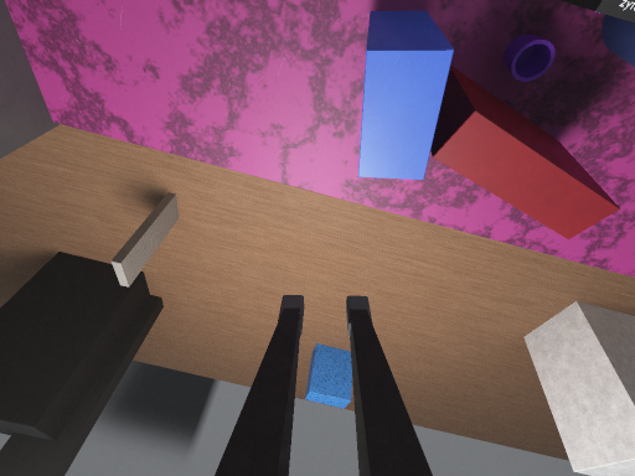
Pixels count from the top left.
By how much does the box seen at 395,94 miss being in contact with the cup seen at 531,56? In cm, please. 11.5
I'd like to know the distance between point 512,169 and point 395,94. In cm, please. 18.2
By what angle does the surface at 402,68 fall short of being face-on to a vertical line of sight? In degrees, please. 0
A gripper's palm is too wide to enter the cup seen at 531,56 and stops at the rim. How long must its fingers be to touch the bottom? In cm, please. 4.8
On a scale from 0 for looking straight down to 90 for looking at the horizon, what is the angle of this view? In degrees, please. 44
